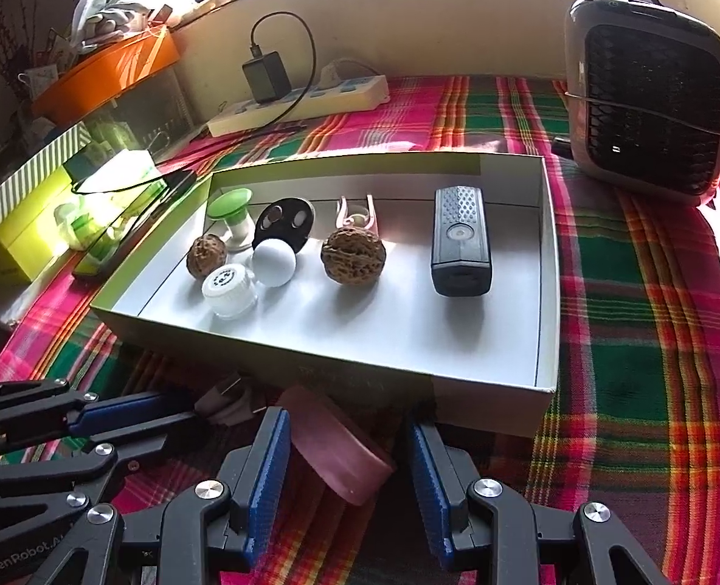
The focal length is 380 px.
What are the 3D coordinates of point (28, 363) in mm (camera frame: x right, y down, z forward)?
(-295, 56, 231)

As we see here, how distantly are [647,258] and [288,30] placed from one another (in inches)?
21.48

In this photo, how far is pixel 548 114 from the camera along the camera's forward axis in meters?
0.315

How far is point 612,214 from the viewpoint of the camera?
0.193 meters

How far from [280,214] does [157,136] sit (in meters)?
0.475

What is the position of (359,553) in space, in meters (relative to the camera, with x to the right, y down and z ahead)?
(0.001, 0.088, 0.104)

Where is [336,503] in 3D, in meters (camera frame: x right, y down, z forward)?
(-0.008, 0.076, 0.119)

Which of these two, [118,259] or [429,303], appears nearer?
[429,303]

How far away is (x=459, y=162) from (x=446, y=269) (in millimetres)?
83

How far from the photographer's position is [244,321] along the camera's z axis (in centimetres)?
19.3

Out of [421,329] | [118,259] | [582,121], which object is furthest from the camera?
[118,259]

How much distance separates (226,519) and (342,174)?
0.214m

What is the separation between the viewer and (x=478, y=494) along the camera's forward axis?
0.237 ft

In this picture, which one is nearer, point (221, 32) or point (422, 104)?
point (422, 104)

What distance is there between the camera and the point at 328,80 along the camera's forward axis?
420mm

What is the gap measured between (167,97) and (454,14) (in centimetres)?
47.1

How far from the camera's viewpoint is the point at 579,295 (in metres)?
0.158

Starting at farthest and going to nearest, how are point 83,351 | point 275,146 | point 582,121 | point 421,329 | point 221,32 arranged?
point 221,32 → point 275,146 → point 83,351 → point 582,121 → point 421,329

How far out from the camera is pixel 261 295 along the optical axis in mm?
205

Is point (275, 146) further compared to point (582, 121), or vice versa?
point (275, 146)

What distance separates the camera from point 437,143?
0.297 metres

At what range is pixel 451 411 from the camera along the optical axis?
0.120m

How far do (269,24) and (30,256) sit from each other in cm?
47.7
